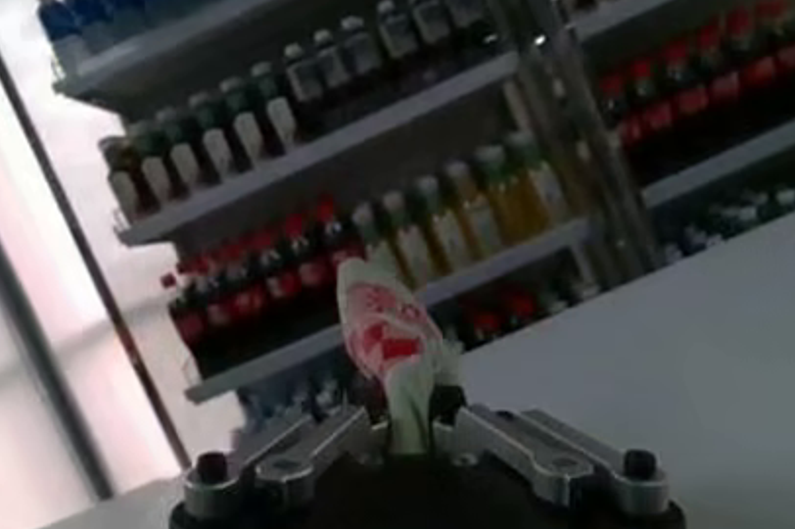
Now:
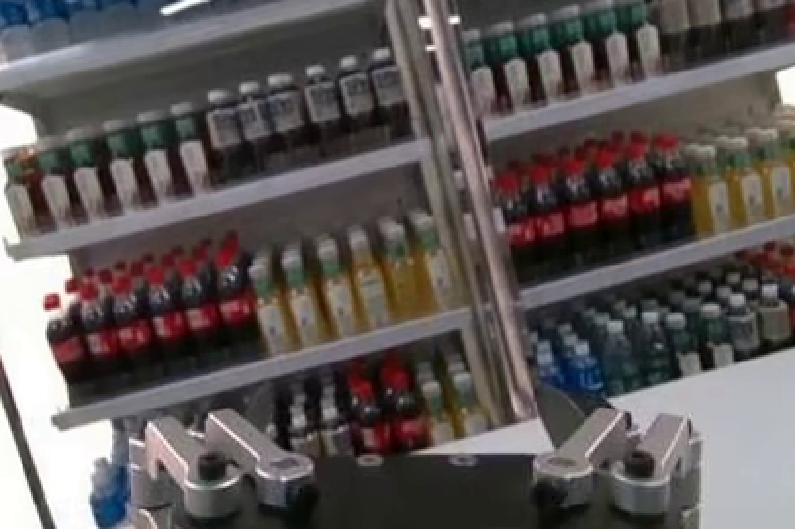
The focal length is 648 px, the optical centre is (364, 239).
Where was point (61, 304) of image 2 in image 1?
[177, 282]
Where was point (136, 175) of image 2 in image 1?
[228, 142]
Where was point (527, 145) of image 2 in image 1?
[620, 47]
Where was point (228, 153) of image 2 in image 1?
[313, 104]
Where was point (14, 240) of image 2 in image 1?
[124, 226]
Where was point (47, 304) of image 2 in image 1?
[165, 283]
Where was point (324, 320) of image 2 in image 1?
[435, 255]
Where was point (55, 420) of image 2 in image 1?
[189, 394]
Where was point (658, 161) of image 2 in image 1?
[767, 29]
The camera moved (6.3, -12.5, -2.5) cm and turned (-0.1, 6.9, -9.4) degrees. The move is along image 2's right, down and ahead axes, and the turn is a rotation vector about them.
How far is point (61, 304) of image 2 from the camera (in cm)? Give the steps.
Match in image 1: (177, 282)
Lens distortion: small
Corrected for the turn = (177, 282) rotated by (0.1, -6.9, 9.4) degrees = (85, 244)
Parallax in y = 244 - 304 = -60 px
Pixels from centre = 244 - 239 = 5 px
Depth = (focal length · move down - pixels from centre · move ahead) / parallax = (648 · (-12.5) - 5 · (-2.5)) / (-60) = (-8100 - (-12.5)) / (-60) = -8087.5 / (-60) = 134.8 cm
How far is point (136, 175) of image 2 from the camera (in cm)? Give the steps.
Match in image 1: (228, 142)
Lens distortion: small
Corrected for the turn = (228, 142) rotated by (0.1, -6.9, 9.4) degrees = (163, 110)
Parallax in y = 110 - 175 = -65 px
Pixels from centre = 110 - 239 = -129 px
Depth = (focal length · move down - pixels from centre · move ahead) / parallax = (648 · (-12.5) - (-129) · (-2.5)) / (-65) = (-8100 - 322.5) / (-65) = -8422.5 / (-65) = 129.6 cm
